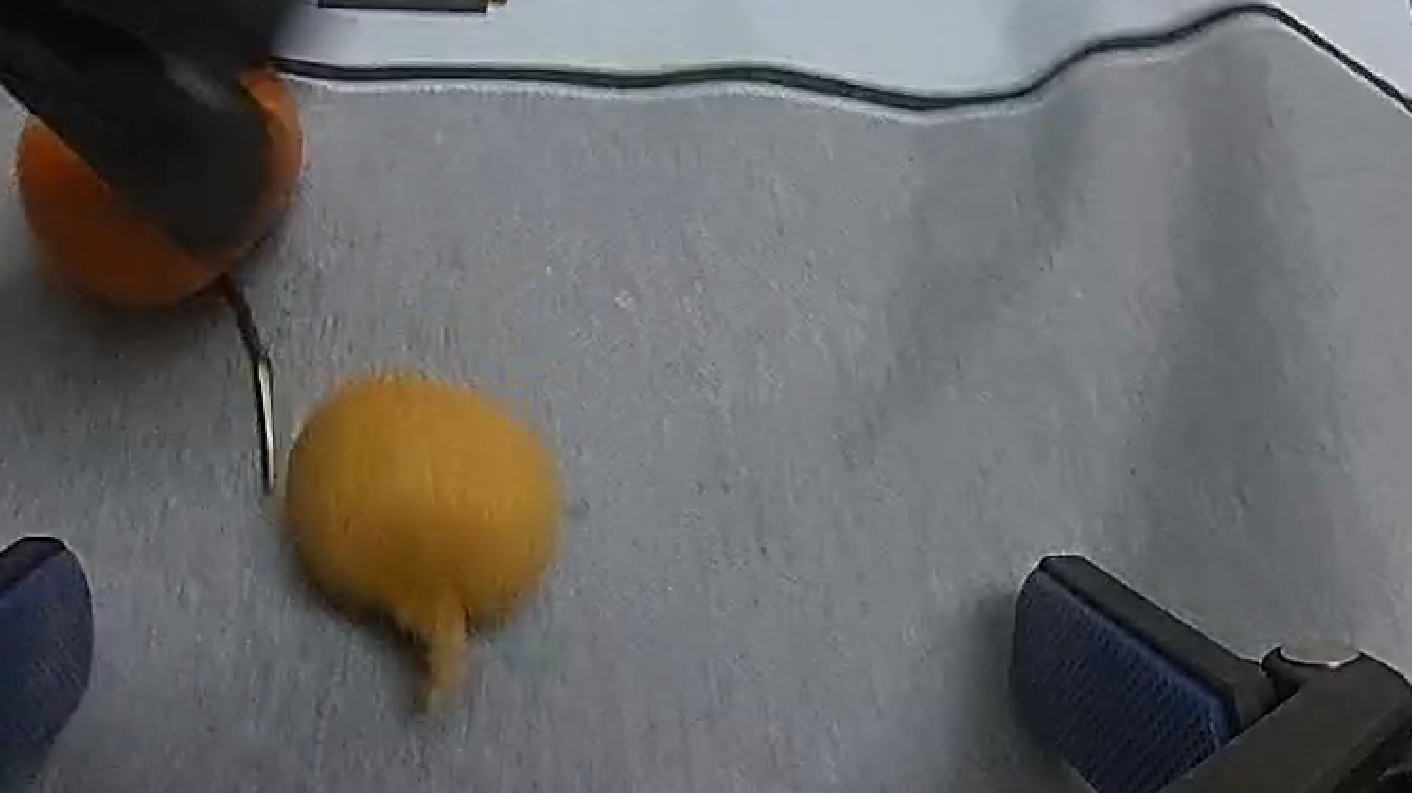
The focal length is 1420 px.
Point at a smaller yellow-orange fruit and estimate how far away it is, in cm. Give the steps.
Pixel: (424, 494)
Edges: (307, 416), (533, 595)
Size in the image = √((533 - 307)² + (595 - 416)²) = 288 px
Real size ≈ 3.2 cm
Distance from the camera = focal length · real size / size in the image = 1420 · 3.2 / 288 = 15.8 cm
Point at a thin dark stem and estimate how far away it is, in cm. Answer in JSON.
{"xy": [265, 413], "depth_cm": 17.2}
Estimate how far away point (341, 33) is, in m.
0.237
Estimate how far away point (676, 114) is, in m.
0.220
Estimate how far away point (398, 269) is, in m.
0.192
